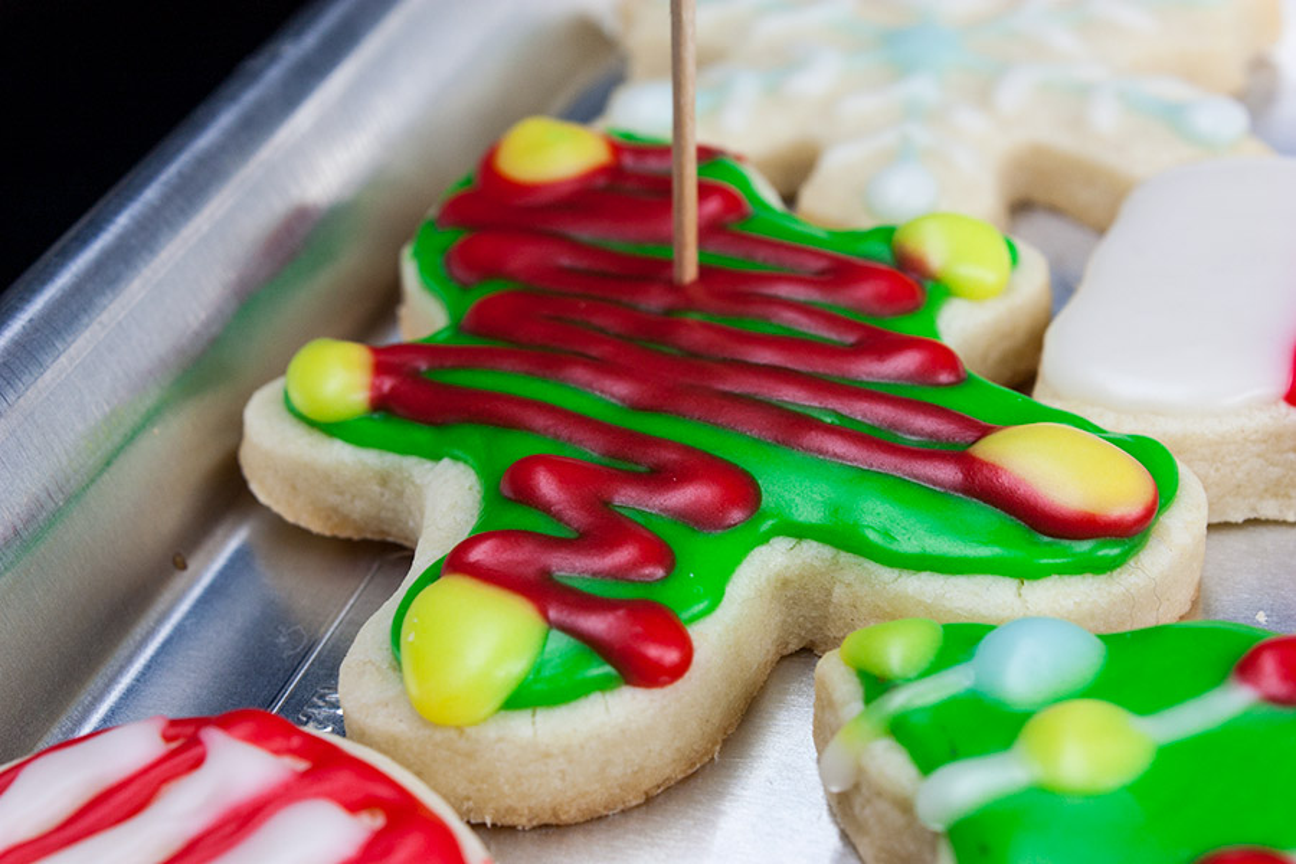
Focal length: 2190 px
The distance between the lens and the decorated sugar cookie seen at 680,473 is nineteen centimetres.
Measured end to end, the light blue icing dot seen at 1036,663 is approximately one centimetre.
